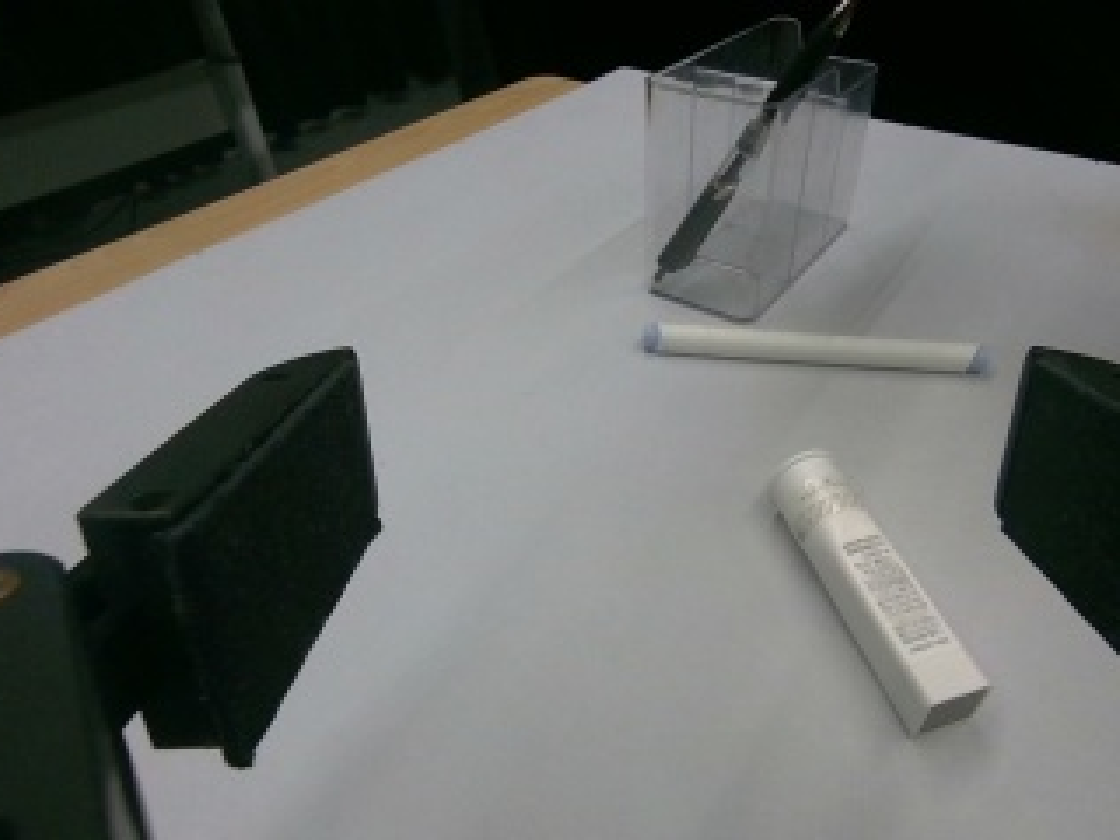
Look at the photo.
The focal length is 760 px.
width (the white tube located at (936, 684)) = 0.9 in
the white tube located at (936, 684) longest dimension = 3.5 in
closer: the white tube located at (936, 684) or the dark pen = the white tube
